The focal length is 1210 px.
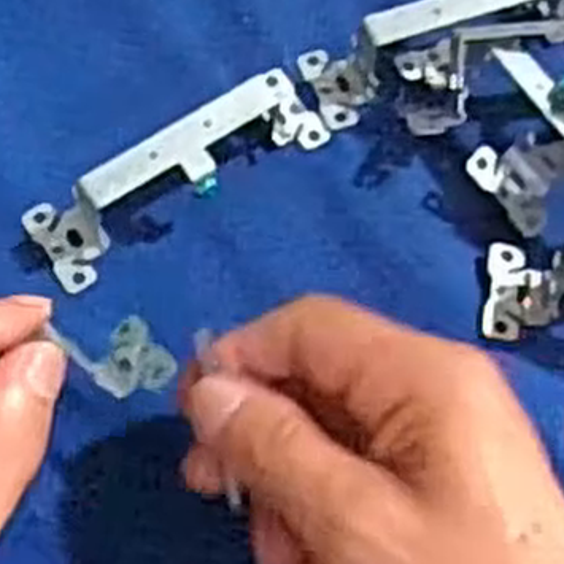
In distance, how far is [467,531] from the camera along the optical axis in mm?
290

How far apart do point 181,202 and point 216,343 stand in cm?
8.6

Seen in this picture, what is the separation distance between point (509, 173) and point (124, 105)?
0.133m

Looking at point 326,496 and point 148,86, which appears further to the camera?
point 148,86

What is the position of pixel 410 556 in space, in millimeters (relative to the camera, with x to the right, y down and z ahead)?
(29, 63, 290)

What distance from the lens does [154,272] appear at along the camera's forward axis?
1.311ft

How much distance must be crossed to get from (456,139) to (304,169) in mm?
53

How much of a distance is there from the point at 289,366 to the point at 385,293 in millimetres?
82

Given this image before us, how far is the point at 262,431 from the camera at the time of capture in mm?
317

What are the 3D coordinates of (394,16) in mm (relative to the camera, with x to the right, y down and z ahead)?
(38, -89, 405)

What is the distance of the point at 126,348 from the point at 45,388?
1.43 inches

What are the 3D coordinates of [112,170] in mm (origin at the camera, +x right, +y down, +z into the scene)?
(-53, -35, 376)

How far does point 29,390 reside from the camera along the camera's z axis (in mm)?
309

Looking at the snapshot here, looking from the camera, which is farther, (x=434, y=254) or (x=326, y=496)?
(x=434, y=254)

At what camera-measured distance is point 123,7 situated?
0.435 m

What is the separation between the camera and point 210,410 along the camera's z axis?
0.329 m

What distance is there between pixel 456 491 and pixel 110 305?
144 millimetres

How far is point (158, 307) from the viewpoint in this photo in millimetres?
396

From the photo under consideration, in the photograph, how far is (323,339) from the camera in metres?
0.323

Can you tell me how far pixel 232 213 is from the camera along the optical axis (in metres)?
0.409
